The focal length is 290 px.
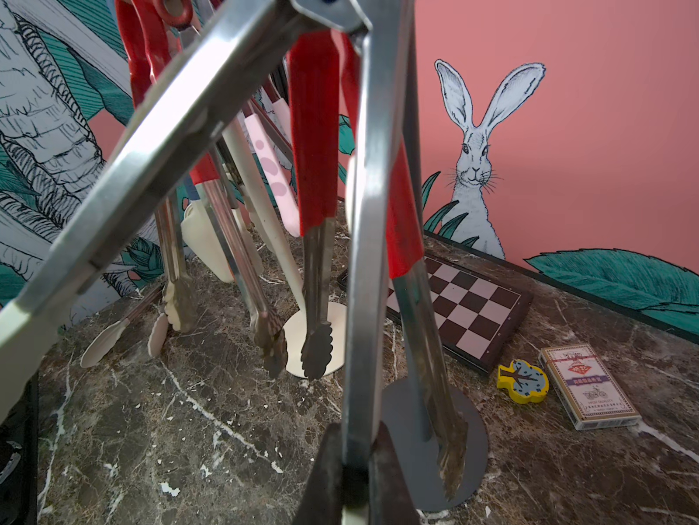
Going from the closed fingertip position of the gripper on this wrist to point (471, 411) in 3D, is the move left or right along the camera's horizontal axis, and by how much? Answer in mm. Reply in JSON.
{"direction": "right", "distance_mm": 148}

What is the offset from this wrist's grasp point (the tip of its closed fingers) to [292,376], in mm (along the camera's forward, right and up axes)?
(344, -86, -107)

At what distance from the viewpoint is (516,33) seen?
39.4 cm

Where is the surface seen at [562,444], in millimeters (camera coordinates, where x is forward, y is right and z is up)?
(315, 233, -186)

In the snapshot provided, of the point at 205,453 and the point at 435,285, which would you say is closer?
the point at 205,453

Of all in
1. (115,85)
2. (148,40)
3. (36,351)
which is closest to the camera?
(36,351)

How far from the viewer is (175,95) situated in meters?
0.071

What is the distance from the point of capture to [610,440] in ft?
1.015

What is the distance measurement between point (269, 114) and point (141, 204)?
0.673ft

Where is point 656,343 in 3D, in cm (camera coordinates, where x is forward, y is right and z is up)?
(37.5, 39.9, -9.7)

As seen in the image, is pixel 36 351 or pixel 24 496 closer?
pixel 36 351

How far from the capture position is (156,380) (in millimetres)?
481

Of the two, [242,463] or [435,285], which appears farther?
[435,285]

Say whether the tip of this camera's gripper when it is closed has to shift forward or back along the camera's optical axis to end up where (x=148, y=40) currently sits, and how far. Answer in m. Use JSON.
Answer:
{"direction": "forward", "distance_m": 0.111}

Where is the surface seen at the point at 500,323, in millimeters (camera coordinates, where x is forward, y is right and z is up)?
(405, 211, -79)

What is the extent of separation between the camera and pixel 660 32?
30.7cm

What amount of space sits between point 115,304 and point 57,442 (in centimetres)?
29.0

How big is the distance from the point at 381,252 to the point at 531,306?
45.6 cm

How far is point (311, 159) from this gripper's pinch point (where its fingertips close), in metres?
0.095

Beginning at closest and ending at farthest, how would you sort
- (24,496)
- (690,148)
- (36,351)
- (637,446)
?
(36,351) < (637,446) < (690,148) < (24,496)

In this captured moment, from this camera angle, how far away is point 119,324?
1.891 ft

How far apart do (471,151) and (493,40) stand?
0.482ft

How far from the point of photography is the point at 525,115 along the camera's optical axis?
0.431 metres

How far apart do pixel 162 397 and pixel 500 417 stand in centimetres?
48.4

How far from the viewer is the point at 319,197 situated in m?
0.131

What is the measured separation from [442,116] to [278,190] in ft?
1.301

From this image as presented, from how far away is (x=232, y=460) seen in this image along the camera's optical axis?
0.366 metres
